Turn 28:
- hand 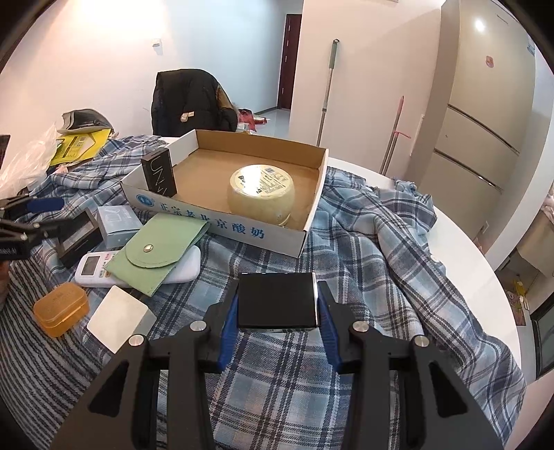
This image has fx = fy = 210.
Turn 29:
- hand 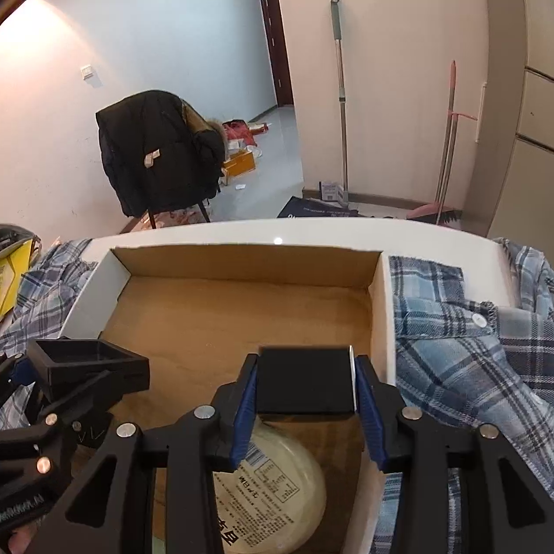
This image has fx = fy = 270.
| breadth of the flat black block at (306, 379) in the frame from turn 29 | 39 millimetres. |
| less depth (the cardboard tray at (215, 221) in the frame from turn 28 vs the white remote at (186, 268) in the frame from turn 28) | The white remote. |
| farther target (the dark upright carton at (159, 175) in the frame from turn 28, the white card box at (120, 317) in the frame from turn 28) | The dark upright carton. |
